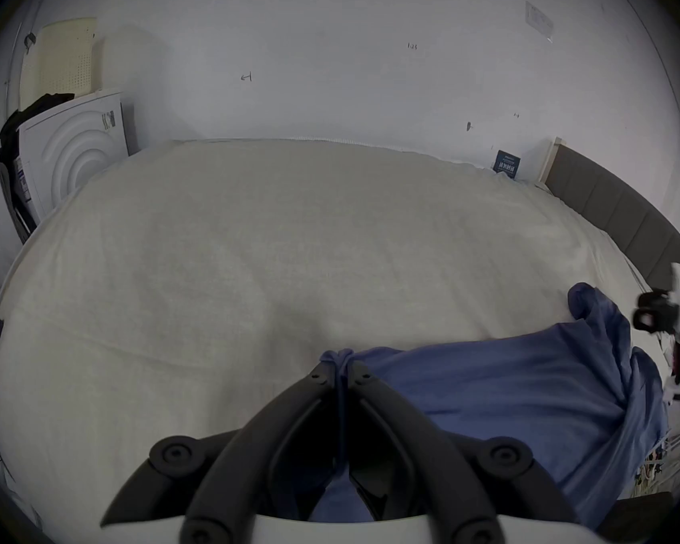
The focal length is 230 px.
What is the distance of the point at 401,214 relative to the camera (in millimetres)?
355

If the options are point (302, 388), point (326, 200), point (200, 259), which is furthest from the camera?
point (326, 200)

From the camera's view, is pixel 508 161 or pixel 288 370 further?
pixel 508 161

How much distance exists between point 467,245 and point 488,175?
2.183 ft

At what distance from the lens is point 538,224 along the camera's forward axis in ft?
1.453

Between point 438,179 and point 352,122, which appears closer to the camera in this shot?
point 438,179

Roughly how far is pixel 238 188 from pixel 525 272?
0.514 meters

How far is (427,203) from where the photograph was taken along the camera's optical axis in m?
0.403

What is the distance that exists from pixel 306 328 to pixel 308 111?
0.908 m

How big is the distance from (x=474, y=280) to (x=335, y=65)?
0.910 meters

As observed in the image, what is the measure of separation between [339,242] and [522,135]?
1.272m

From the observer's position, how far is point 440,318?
21.3 cm

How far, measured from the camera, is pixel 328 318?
20.1 centimetres

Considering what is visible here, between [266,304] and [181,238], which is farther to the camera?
[181,238]

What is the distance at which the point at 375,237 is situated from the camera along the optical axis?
29.7 centimetres

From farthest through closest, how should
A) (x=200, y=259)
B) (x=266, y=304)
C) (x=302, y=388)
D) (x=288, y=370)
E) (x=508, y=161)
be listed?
(x=508, y=161) → (x=200, y=259) → (x=266, y=304) → (x=288, y=370) → (x=302, y=388)

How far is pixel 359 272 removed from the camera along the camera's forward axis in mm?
247

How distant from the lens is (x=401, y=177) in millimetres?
499

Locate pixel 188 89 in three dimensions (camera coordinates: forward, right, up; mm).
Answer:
(616, -654, 775)

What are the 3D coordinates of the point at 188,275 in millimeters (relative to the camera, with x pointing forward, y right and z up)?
(215, -167, -5)

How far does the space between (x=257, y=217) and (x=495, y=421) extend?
362 mm

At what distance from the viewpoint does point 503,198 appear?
1.740 feet

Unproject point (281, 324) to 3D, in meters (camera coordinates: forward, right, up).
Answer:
(0.192, -0.051, -0.046)
